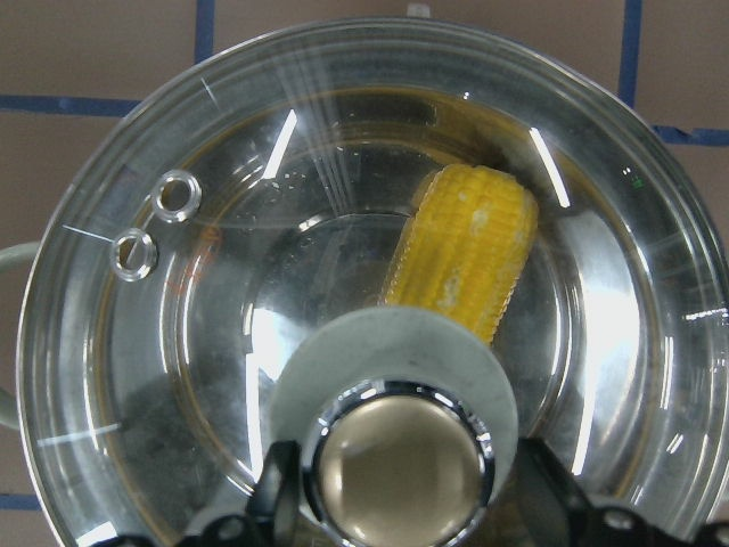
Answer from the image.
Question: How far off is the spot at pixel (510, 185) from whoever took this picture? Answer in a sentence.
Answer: The camera is 21.2 centimetres from the spot at pixel (510, 185).

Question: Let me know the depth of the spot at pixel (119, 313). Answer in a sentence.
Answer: That's 19.5 centimetres.

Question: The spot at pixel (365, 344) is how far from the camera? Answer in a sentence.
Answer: That's 15.1 centimetres.

